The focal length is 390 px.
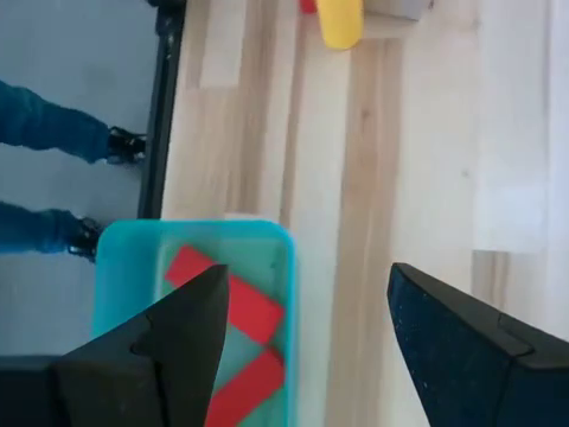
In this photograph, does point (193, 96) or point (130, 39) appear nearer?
point (193, 96)

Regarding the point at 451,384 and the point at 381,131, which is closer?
the point at 451,384

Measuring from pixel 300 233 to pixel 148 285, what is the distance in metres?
0.124

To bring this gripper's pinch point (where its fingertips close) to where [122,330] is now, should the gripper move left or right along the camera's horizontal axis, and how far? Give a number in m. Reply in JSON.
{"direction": "left", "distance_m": 0.035}

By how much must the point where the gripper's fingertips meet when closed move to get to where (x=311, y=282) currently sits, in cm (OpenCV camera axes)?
(1.2, 3.0, 16.8)

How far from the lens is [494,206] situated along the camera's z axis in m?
0.260

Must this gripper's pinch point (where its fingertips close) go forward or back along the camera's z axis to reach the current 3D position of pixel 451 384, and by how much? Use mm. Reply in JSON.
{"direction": "back", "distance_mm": 34}

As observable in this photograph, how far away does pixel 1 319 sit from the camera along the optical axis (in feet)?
4.295

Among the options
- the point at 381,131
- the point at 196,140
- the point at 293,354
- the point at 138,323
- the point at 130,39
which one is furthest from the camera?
the point at 130,39

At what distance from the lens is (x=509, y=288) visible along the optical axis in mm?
252

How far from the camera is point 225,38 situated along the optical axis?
316 millimetres

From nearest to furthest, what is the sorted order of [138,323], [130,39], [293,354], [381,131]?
1. [138,323]
2. [293,354]
3. [381,131]
4. [130,39]

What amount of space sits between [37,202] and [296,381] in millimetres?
1412

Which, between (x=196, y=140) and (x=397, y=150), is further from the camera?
(x=196, y=140)

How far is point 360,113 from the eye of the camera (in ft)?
0.939

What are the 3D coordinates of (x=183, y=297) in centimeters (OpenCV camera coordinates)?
(-2.2, 1.8, 8.1)

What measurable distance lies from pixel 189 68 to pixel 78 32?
143.0 cm

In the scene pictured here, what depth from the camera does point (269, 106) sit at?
301 millimetres

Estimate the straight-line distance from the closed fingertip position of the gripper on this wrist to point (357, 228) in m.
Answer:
0.173

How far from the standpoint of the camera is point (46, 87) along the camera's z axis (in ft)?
4.669

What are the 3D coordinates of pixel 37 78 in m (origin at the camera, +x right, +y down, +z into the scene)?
(-0.951, -0.517, 1.438)

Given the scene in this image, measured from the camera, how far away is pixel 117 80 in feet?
4.483

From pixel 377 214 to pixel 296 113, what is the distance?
0.098m

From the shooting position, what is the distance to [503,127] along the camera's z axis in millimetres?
266

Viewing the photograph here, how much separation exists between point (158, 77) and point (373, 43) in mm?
178

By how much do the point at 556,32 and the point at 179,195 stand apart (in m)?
0.293

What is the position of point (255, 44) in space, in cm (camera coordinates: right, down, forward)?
(-2.4, -13.6, 31.0)
